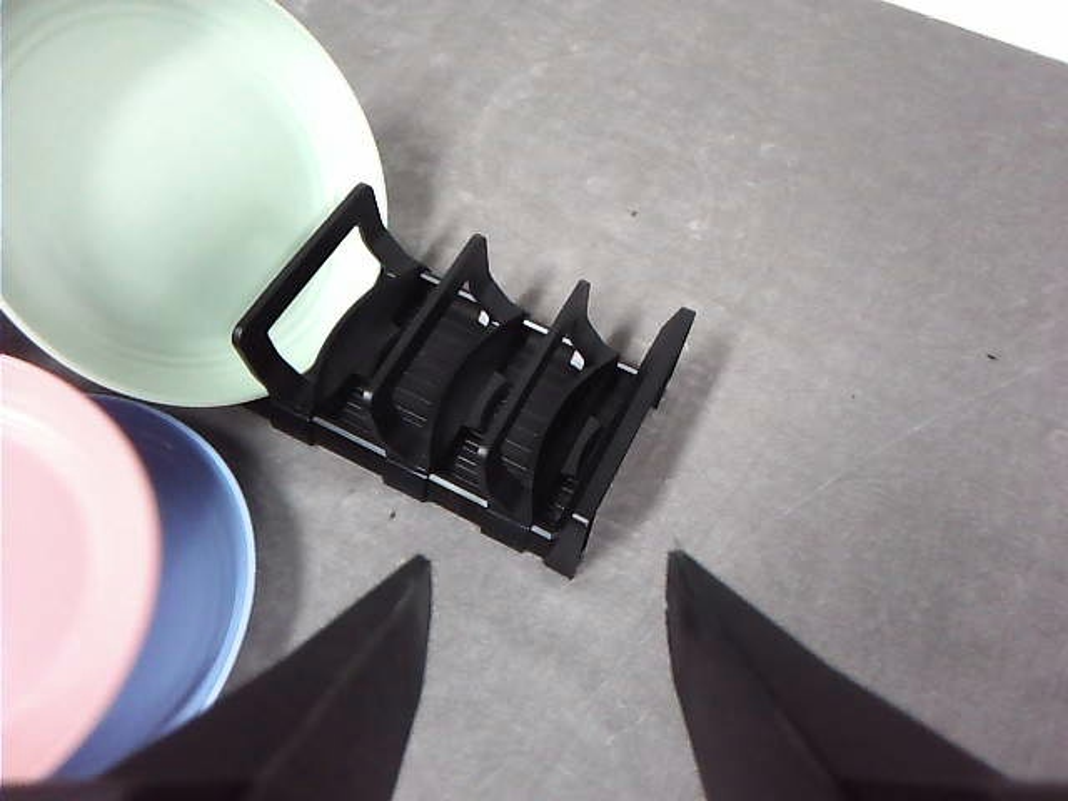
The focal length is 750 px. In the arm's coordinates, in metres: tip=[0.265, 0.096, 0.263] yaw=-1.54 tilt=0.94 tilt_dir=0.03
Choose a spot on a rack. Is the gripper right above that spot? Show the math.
Rack: pixel (474, 411)
Spot straight below the gripper: (542, 767)
Gap right in the picture ≈ -0.037 m
Gap up in the picture ≈ 0.162 m
Picture right, in the arm's axes = (cos(yaw), sin(yaw)) = (cos(-1.54), sin(-1.54)) = (0.031, -1.000)
Picture up, in the arm's axes = (-sin(yaw), cos(yaw)) = (1.000, 0.031)
Move = gap right × picture right + gap up × picture up = -0.037 × (0.031, -1.000) + 0.162 × (1.000, 0.031) = (0.161, 0.042) m
Goal = tip + move = (0.265, 0.096) + (0.161, 0.042) = (0.426, 0.138) m
Length of the move = √(0.161² + 0.042²) = 0.166 m
Lined up (within 0.02 m)? 0.166 ≥ 0.02, so no
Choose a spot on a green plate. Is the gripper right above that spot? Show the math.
Green plate: pixel (151, 184)
Spot straight below the gripper: (542, 767)
Gap right in the picture ≈ -0.184 m
Gap up in the picture ≈ 0.231 m
Picture right, in the arm's axes = (cos(yaw), sin(yaw)) = (cos(-1.54), sin(-1.54)) = (0.031, -1.000)
Picture up, in the arm's axes = (-sin(yaw), cos(yaw)) = (1.000, 0.031)
Move = gap right × picture right + gap up × picture up = -0.184 × (0.031, -1.000) + 0.231 × (1.000, 0.031) = (0.225, 0.191) m
Goal = tip + move = (0.265, 0.096) + (0.225, 0.191) = (0.490, 0.287) m
Length of the move = √(0.225² + 0.191²) = 0.295 m
Lined up (within 0.02 m)? 0.295 ≥ 0.02, so no
